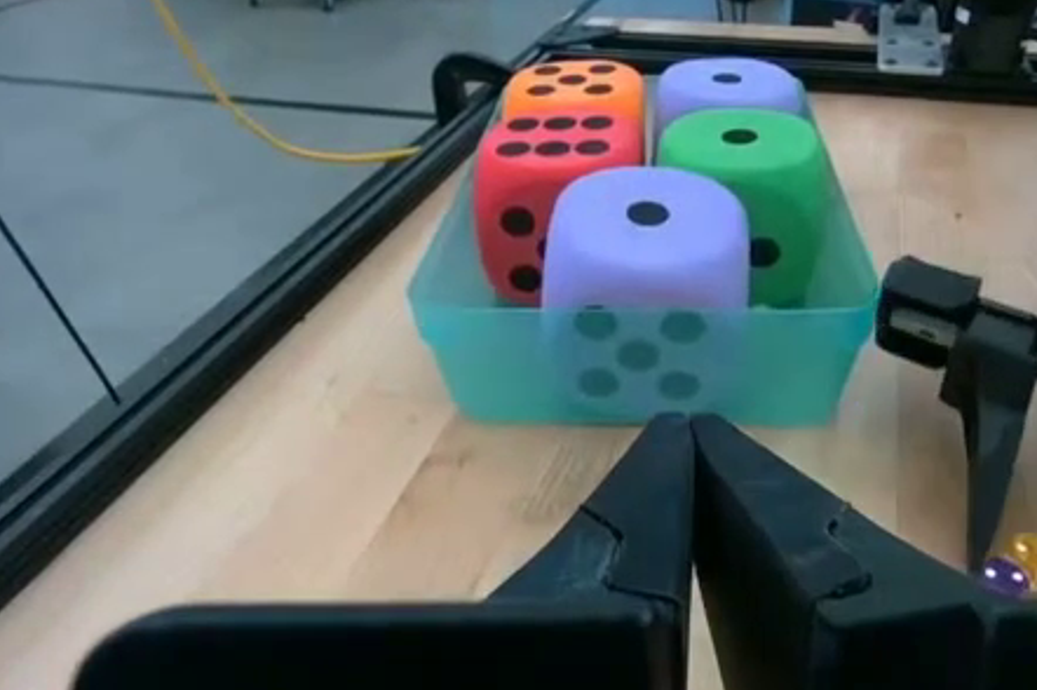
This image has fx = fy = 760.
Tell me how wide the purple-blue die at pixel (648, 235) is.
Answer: That'd be about 7.5 centimeters.
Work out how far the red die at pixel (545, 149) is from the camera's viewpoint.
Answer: Depth: 35.8 centimeters.
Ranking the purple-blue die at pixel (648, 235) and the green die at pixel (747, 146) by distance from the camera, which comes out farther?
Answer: The green die is further away.
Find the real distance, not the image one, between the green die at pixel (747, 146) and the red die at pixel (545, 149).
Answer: It's about 9.4 centimeters.
